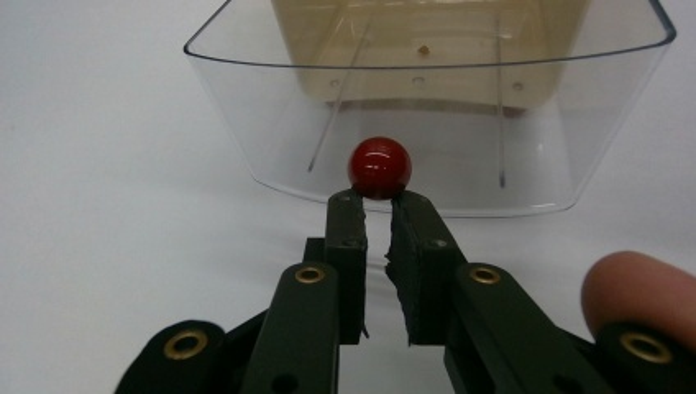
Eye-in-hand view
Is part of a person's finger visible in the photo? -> Yes, a fingertip shows near the right edge.
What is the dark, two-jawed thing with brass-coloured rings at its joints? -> It is a gripper.
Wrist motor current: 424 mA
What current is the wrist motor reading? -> The wrist motor current reads 424 mA.
Quick one: how much further out is the point at <164, 115> than the point at <563, 263>, in centimetres? Leave out the unit. -> 10.1
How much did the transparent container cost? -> The photo can't tell us what the container cost.
